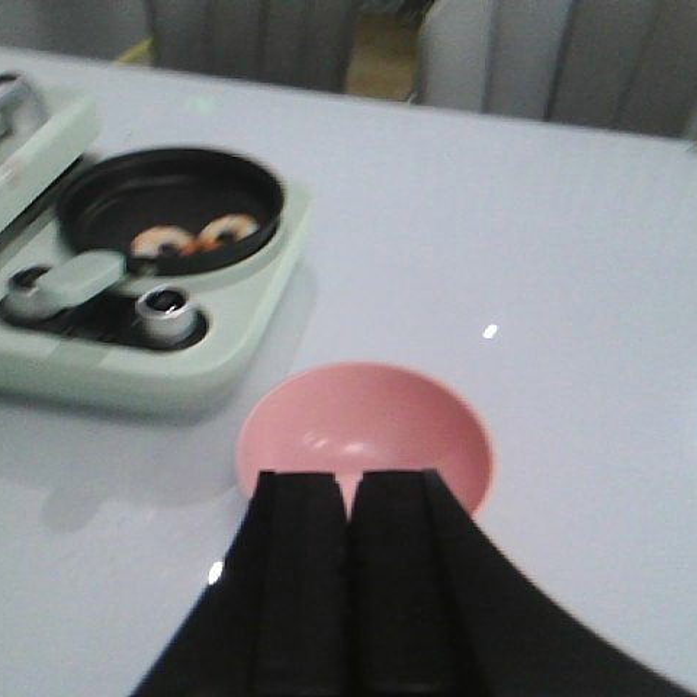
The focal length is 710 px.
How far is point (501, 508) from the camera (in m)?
0.42
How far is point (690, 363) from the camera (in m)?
0.53
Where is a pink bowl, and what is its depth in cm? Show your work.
Location: (347, 420)
Endpoints: (240, 433), (487, 439)
Size in the image = √((487 - 240)² + (439 - 433)²) = 247 px
True size ≈ 13.5 cm
Distance from the camera = focal length · true size / size in the image = 710 · 13.5 / 247 = 38.8 cm
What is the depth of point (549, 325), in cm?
55.9
